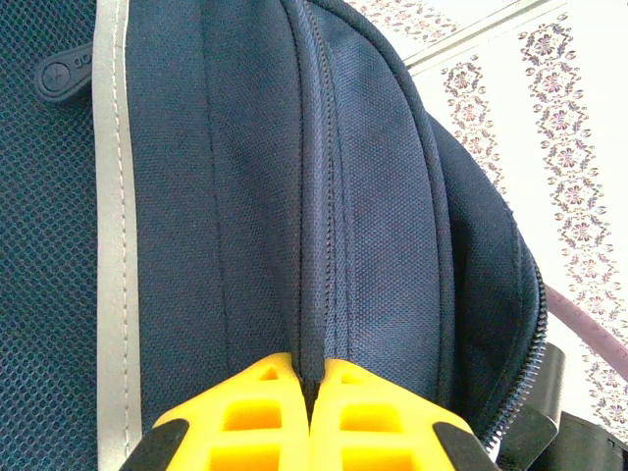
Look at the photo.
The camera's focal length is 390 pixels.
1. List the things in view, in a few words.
Gripper fingers, navy bag with zips, patterned surface
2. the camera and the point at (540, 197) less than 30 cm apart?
nope
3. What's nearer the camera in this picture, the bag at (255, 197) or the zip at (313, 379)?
the zip
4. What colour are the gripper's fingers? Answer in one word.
Yellow
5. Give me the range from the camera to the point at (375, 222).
11.7 cm
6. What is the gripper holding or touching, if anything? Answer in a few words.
The fabric of a navy bag
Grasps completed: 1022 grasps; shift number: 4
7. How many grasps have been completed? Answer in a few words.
1022 grasps
